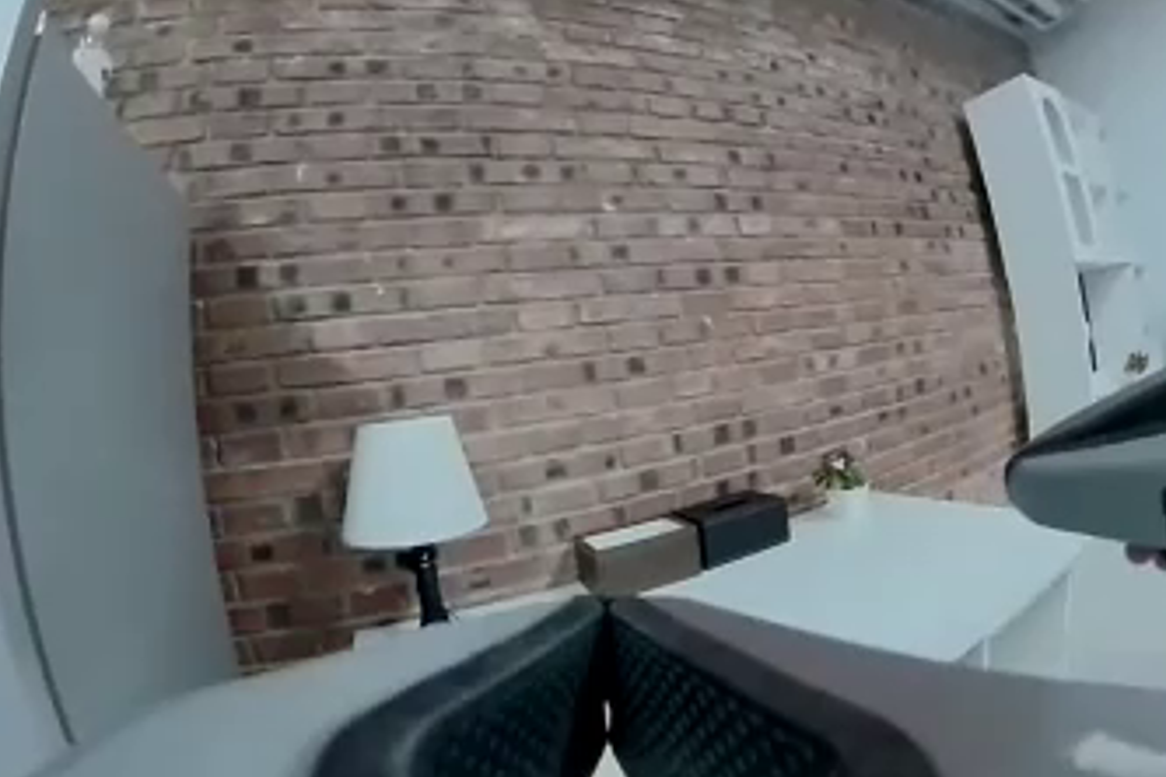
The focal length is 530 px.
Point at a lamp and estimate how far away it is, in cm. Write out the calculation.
Location: (411, 495)
Opposite edges: (348, 506), (480, 527)
Span in the image = √((480 − 348)² + (527 − 506)²) = 134 px
Real span ≈ 19.2 cm
Distance = focal length × real span ÷ span in the image = 530 × 19.2 ÷ 134 = 75.9 cm
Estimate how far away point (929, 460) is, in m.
1.435
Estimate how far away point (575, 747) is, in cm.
9.2
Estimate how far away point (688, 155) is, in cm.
122.4
